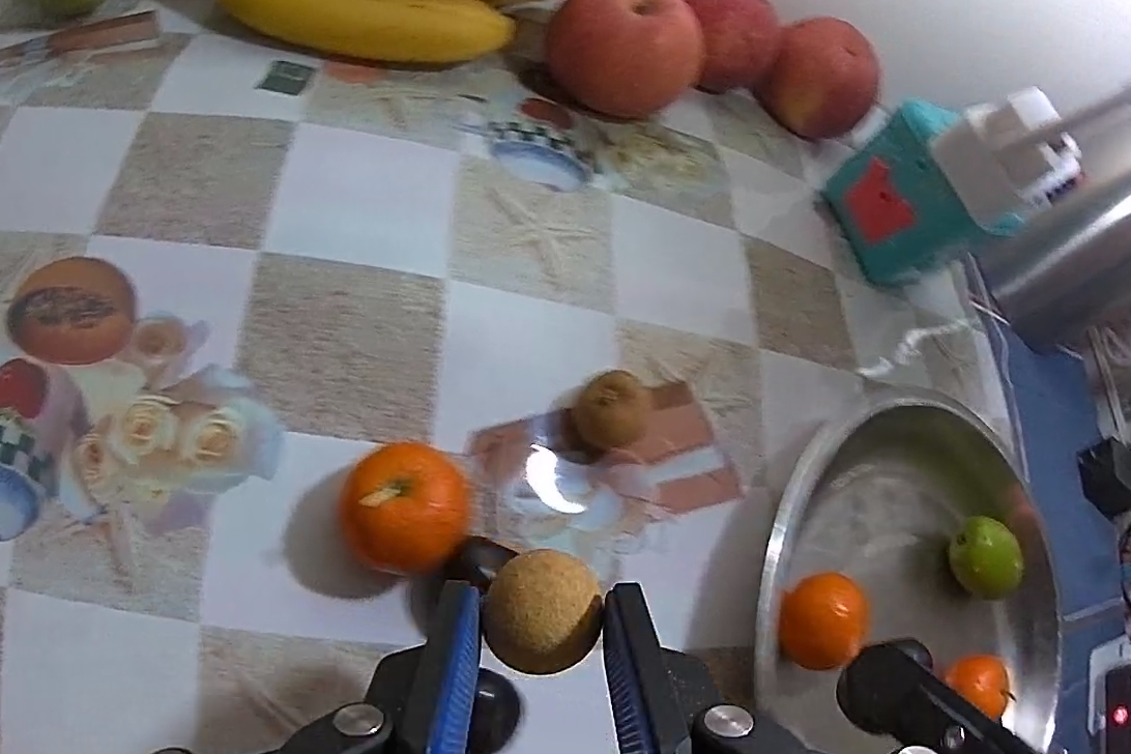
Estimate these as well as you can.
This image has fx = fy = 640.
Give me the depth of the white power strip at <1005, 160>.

approximately 19.7 cm

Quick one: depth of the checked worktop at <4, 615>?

approximately 13.5 cm

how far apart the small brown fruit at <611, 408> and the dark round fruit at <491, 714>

approximately 9.9 cm

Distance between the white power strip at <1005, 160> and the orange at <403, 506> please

approximately 27.2 cm

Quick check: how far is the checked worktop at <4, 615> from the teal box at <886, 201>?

approximately 40.8 cm

